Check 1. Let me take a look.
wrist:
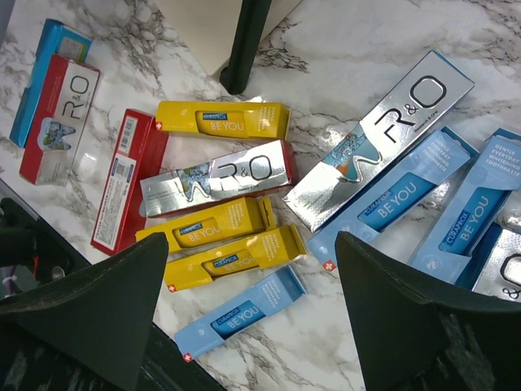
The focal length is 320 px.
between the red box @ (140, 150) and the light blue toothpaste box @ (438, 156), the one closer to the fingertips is the light blue toothpaste box.
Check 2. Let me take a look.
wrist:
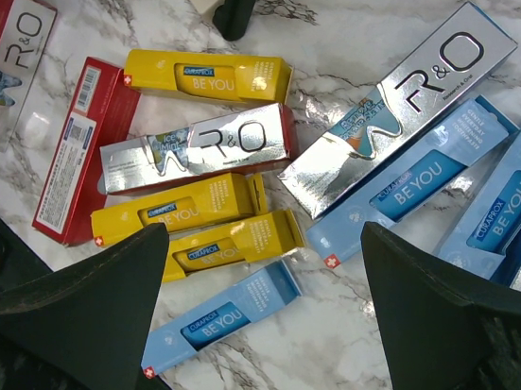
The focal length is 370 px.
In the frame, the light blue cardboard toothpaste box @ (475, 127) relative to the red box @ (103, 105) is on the right.
